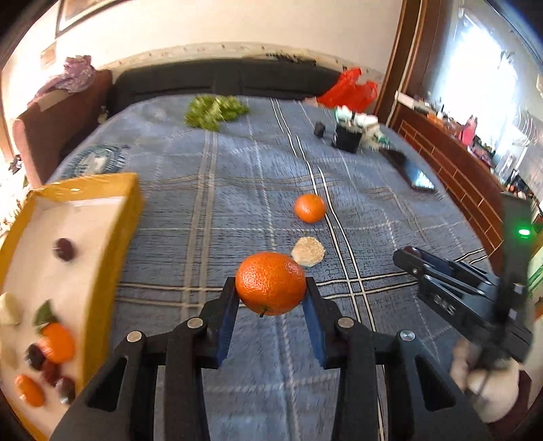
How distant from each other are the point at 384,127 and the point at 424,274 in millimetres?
603

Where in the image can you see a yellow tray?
(105, 237)

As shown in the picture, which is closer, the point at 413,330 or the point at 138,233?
the point at 413,330

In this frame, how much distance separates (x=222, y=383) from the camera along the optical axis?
0.120 m

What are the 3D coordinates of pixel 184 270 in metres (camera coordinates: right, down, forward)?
(-0.079, 0.039, 0.179)

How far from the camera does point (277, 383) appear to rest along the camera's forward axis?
12.5 cm

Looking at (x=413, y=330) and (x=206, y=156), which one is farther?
(x=206, y=156)

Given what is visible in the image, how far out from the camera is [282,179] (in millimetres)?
287

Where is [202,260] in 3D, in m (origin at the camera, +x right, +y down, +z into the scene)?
(-0.064, 0.030, 0.190)

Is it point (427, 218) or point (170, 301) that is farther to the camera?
point (427, 218)

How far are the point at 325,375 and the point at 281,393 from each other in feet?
0.124

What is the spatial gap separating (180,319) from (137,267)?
69mm

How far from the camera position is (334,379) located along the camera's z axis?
129 millimetres

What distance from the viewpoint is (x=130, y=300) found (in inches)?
5.84

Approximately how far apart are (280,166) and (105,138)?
0.397m

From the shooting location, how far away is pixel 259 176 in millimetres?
287

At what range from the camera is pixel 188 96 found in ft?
1.676

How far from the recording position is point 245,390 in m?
0.118
